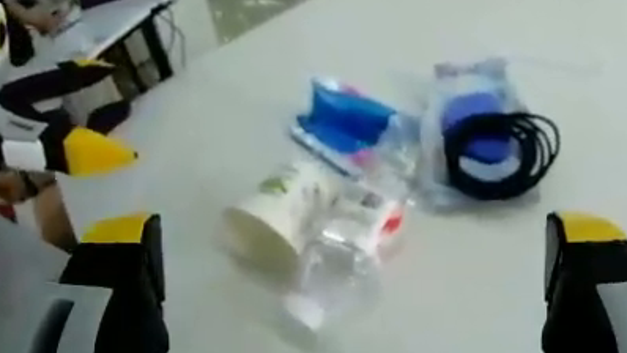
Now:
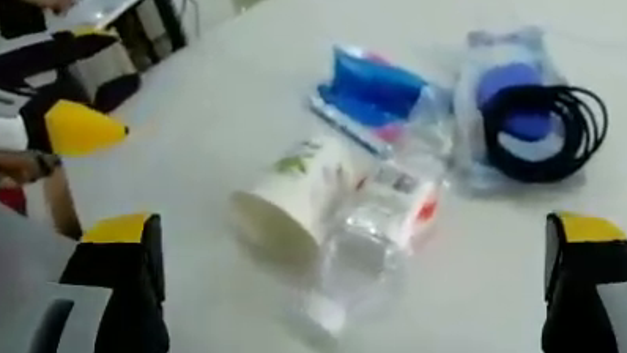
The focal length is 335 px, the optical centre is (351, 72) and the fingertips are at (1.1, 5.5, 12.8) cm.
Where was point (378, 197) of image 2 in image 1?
[349, 213]
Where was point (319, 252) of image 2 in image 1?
[298, 261]
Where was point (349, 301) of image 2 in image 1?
[325, 303]
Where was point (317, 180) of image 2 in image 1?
[296, 198]
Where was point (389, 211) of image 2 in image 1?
[358, 224]
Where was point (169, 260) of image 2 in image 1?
[168, 262]
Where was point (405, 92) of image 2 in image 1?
[376, 121]
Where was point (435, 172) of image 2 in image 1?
[400, 192]
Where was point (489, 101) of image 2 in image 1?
[452, 128]
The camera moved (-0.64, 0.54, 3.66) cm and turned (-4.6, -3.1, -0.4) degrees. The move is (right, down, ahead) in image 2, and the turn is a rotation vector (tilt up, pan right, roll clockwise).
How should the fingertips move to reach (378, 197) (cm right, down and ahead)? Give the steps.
In image 1: (349, 213)
Lens distortion: too large to triangulate
Depth by eye ≈ 19.5 cm
Right of the camera ≈ 1.7 cm
Down from the camera ≈ 7.7 cm
Offset = (right, down, depth) - fingertips = (1.7, 7.7, 19.5) - (1.1, 5.5, 12.8) = (0.6, 2.2, 6.7) cm
Would closing now pinch that exact spot? no
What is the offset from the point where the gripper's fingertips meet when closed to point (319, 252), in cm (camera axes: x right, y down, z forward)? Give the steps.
In image 1: (298, 261)
Lens distortion: too large to triangulate
Depth by eye ≈ 19.0 cm
Right of the camera ≈ -2.1 cm
Down from the camera ≈ 11.5 cm
Offset = (right, down, depth) - fingertips = (-2.1, 11.5, 19.0) - (1.1, 5.5, 12.8) = (-3.2, 6.0, 6.2) cm
Would closing now pinch that exact spot? no
